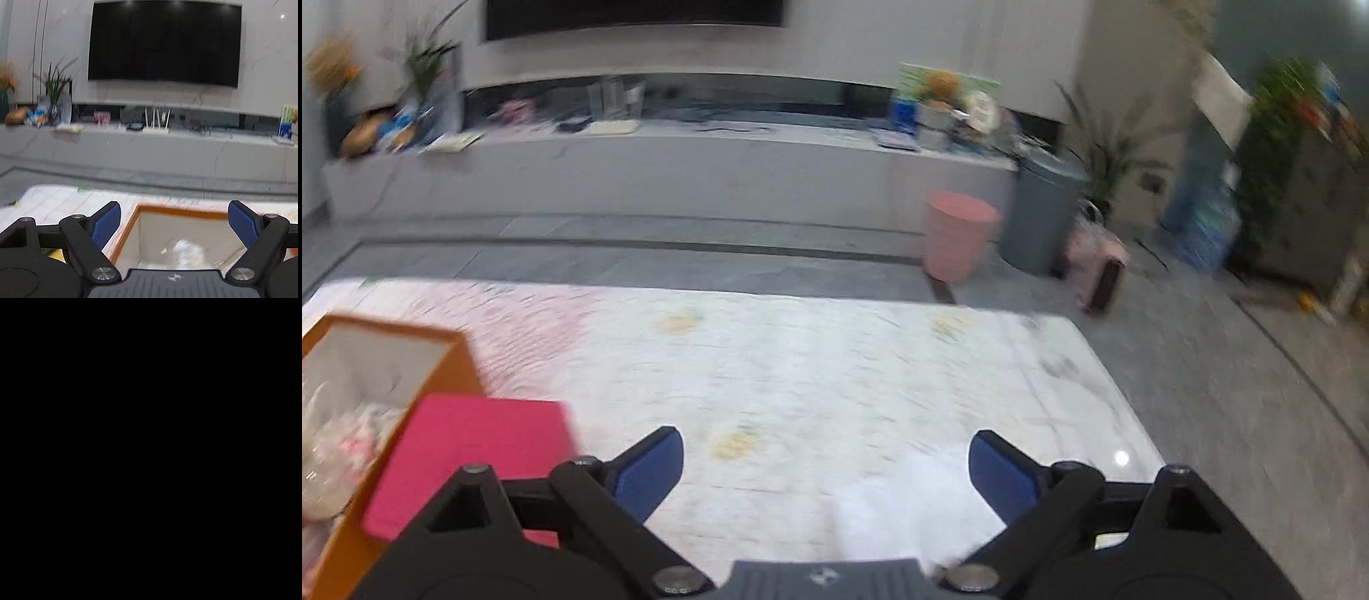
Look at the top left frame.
the orange-rimmed white cardboard box at pixel (142,227) z distance from camera	0.35 meters
the spot at pixel (110,110) z-depth	1.98 meters
straight-line distance the orange-rimmed white cardboard box at pixel (142,227) to the spot at pixel (265,138)	1.64 meters
the spot at pixel (46,122) z-depth	1.90 meters
the spot at pixel (118,246) range from camera	0.25 meters
depth of the spot at pixel (177,110)	1.87 meters
the spot at pixel (265,138) depth estimate	1.69 meters
